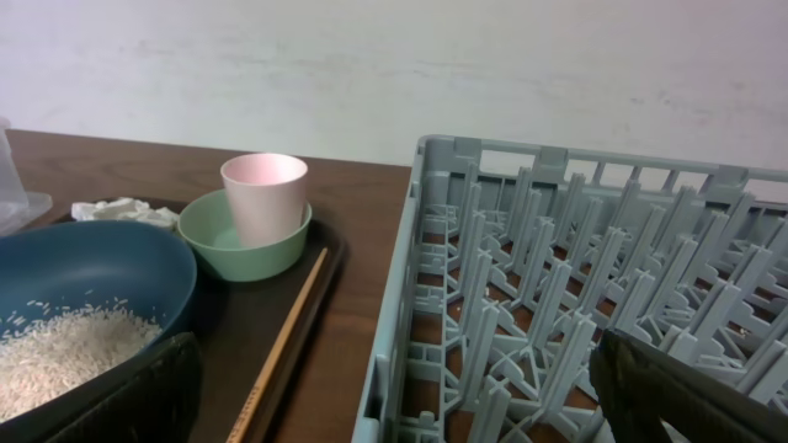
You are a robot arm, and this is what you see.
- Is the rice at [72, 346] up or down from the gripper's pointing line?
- Down
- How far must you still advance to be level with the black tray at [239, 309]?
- 197 mm
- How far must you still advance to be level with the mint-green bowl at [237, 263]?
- 216 mm
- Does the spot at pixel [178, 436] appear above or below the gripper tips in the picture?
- Below
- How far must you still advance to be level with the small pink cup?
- 243 mm
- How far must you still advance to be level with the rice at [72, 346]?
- 142 mm
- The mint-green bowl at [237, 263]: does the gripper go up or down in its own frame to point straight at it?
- Down
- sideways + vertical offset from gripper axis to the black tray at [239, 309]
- 126 mm to the left; 133 mm down
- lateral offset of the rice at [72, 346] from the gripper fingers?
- 224 mm to the left
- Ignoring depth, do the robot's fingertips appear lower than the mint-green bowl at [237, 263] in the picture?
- Yes
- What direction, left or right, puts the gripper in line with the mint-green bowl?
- Left
